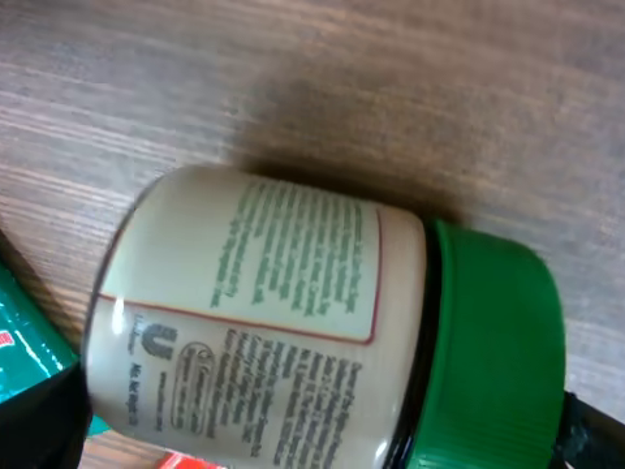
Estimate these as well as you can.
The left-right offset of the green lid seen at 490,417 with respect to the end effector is 3 cm to the right.
